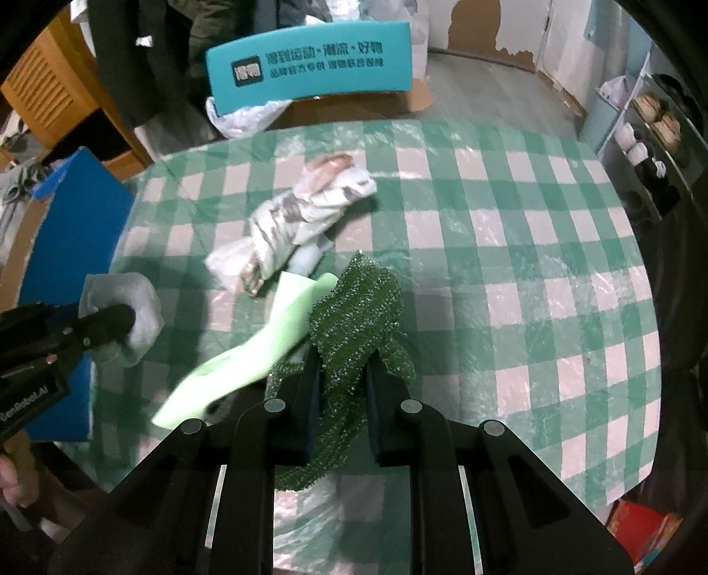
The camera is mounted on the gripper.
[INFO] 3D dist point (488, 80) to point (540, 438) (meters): 1.418
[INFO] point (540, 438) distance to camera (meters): 0.143
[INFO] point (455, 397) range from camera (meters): 0.171
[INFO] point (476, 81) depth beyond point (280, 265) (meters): 0.669
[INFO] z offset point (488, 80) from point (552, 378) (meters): 0.716
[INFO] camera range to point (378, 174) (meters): 0.236
